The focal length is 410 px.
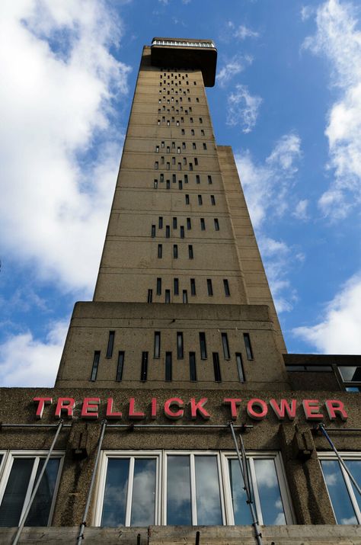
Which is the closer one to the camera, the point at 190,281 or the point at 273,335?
the point at 273,335

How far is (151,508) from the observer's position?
12.1 metres

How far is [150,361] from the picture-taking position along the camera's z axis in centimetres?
2225

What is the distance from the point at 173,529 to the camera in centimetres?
1051

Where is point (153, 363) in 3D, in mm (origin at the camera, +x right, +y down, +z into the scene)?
(-1457, 4885, 22188)

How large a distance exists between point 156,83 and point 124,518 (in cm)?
5445

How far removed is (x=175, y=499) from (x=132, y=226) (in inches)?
937

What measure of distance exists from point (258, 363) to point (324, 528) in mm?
11827

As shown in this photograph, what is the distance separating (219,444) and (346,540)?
14.7 feet

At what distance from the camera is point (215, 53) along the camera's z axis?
64.2m

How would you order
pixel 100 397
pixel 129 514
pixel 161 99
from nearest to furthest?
pixel 129 514
pixel 100 397
pixel 161 99

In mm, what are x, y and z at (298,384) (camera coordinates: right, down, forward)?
(7926, 7493, 27547)

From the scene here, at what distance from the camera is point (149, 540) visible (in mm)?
10289

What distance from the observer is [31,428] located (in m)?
13.8

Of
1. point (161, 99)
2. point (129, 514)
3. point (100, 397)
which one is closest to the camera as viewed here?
point (129, 514)

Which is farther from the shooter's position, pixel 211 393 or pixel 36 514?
pixel 211 393

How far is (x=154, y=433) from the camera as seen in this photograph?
13.9m

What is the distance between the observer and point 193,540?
10.3m

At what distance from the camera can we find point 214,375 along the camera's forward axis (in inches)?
870

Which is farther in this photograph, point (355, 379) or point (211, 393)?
point (355, 379)

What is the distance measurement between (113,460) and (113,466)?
0.55 ft

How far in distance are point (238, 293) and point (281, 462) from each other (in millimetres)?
16185

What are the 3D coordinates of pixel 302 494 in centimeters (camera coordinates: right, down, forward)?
(360, 653, 1212)
